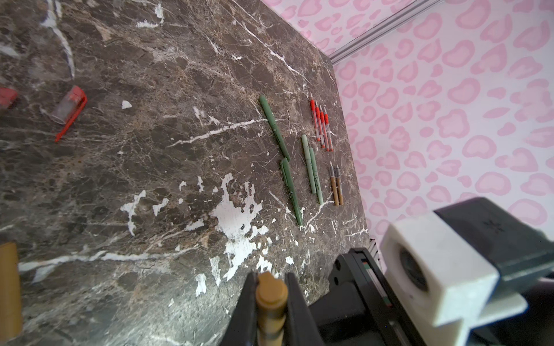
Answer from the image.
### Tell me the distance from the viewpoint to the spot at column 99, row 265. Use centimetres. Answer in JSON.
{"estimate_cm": 17.5}

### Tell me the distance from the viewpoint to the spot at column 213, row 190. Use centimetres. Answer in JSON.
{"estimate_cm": 27.5}

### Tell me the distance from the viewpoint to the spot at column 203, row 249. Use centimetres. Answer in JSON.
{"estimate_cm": 25.0}

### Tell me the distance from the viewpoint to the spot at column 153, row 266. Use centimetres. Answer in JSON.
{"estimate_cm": 20.6}

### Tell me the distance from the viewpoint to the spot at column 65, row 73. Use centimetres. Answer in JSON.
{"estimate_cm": 18.1}

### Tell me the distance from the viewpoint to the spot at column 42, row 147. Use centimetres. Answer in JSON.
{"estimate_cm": 16.2}

